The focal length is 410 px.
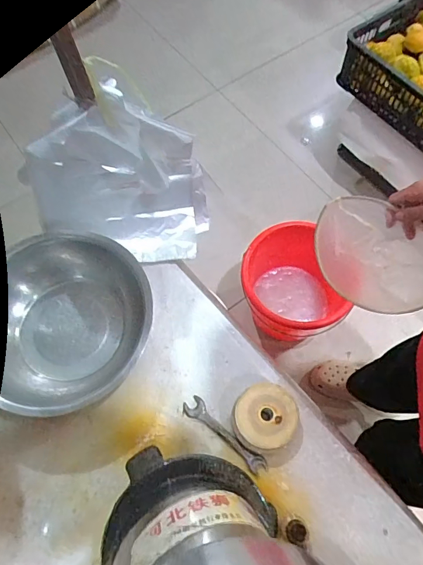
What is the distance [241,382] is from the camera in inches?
28.08

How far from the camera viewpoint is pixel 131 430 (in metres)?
0.688

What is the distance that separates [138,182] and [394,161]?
2.708 ft

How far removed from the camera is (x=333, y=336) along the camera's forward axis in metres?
1.244

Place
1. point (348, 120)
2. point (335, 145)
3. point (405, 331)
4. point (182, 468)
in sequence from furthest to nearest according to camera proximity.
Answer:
1. point (335, 145)
2. point (348, 120)
3. point (405, 331)
4. point (182, 468)

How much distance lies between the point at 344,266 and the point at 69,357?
51.5cm

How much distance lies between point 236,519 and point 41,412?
0.342 meters

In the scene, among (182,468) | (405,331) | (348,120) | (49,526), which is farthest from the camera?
(348,120)

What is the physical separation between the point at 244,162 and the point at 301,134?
0.941 ft

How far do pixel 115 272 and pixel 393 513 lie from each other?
59.2 centimetres

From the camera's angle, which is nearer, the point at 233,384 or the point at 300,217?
the point at 233,384

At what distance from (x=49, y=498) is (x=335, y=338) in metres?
0.881

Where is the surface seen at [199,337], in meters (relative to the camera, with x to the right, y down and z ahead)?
(-0.022, 0.100, 0.748)

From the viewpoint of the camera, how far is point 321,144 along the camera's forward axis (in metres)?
1.491

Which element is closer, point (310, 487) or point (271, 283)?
point (310, 487)

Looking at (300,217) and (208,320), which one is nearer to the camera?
(208,320)

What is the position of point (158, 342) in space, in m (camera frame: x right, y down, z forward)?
(-0.096, 0.108, 0.743)

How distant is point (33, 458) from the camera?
0.672 metres

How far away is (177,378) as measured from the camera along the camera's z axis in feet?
2.353

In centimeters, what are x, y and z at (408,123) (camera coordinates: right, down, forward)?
(56.8, -45.9, 118.8)

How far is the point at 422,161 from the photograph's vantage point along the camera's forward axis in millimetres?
1174

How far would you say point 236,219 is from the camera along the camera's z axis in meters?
1.444

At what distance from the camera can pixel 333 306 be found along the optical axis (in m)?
1.123
